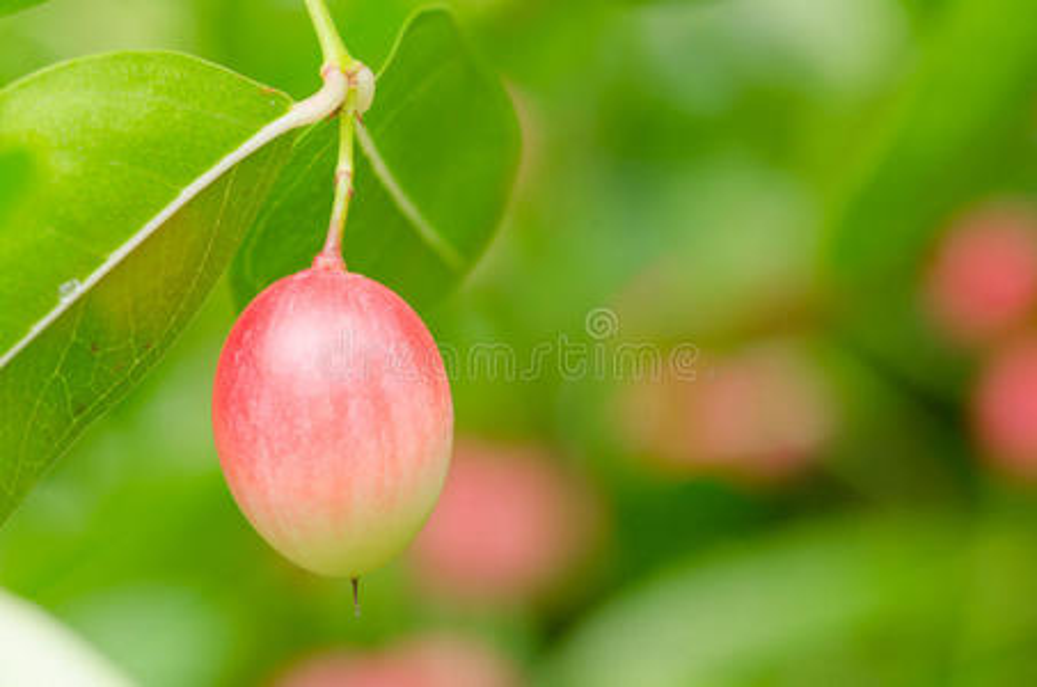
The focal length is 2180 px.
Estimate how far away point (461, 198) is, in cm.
16.2
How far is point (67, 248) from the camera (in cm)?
13.0
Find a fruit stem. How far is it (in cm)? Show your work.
Pixel: (342, 182)
Opposite edges: (333, 259), (353, 90)
Apparent size = √((353 - 333)² + (259 - 90)²) = 170 px
True size ≈ 1.1 cm
Depth = focal length · true size / apparent size = 2180 · 1.1 / 170 = 14.1 cm
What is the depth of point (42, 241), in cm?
12.9
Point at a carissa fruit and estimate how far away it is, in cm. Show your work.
Pixel: (333, 420)
Opposite edges: (317, 259), (349, 575)
Apparent size = √((349 - 317)² + (575 - 259)²) = 318 px
True size ≈ 1.9 cm
Depth = focal length · true size / apparent size = 2180 · 1.9 / 318 = 13.0 cm
